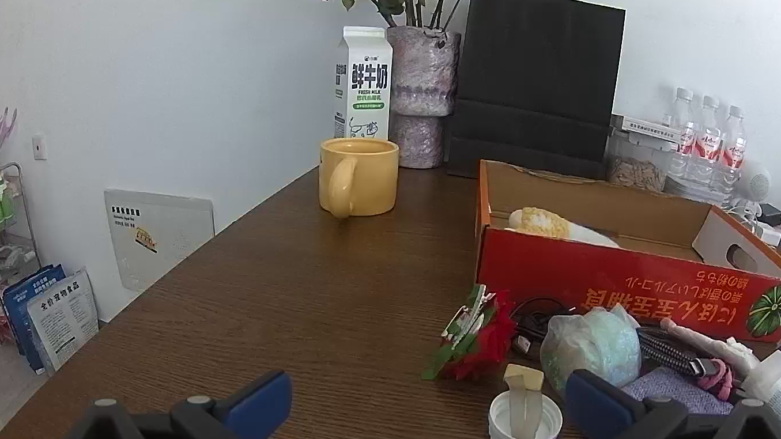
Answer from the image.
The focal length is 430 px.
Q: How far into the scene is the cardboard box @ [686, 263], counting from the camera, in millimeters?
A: 296mm
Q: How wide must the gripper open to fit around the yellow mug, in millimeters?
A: 91mm
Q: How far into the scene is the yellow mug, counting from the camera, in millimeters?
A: 469mm
